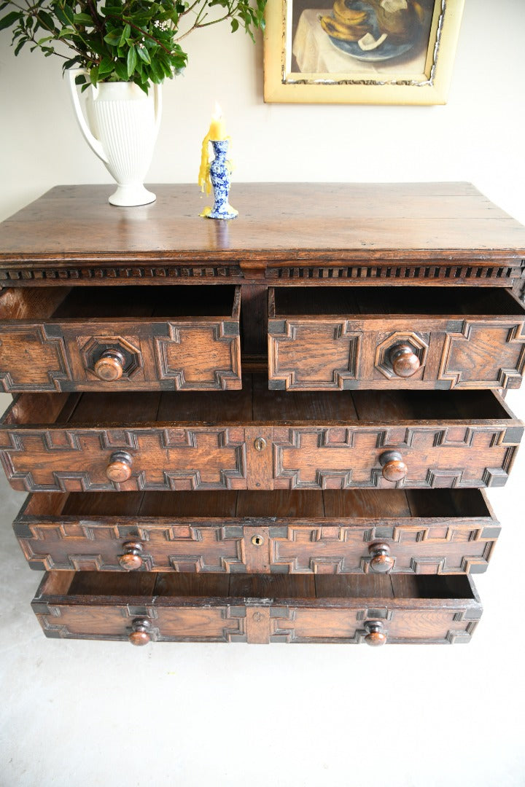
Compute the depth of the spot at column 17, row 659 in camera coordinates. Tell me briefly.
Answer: Estimated at 1.77 m.
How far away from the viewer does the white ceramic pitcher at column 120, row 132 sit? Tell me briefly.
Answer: Somewhere near 1.44 m.
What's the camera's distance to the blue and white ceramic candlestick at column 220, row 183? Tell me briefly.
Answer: Maybe 1.43 m.
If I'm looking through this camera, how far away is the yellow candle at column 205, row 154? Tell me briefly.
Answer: About 1.43 m from the camera.
